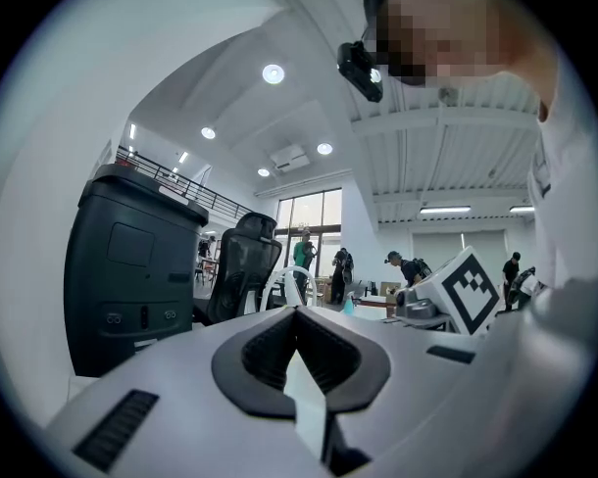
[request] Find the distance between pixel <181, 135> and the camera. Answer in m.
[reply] ~3.79 meters
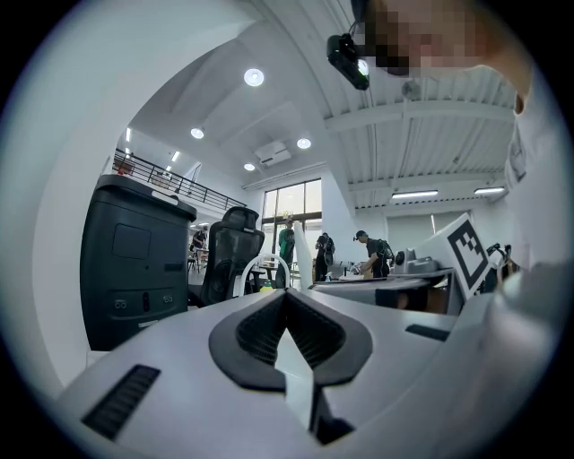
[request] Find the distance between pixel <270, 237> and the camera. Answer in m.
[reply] ~6.42 meters
